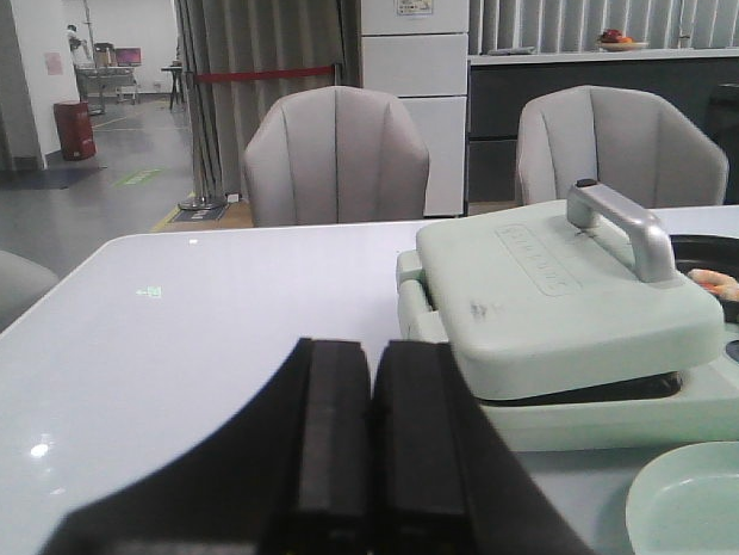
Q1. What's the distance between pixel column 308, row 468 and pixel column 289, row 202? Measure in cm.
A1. 154.6cm.

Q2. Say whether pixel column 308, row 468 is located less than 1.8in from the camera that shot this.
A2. No.

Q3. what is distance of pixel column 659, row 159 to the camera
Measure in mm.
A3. 1356mm.

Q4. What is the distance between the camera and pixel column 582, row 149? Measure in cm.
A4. 137.9cm.

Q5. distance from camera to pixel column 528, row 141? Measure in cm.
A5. 131.6cm.

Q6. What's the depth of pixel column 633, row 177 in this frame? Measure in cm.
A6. 137.8cm.

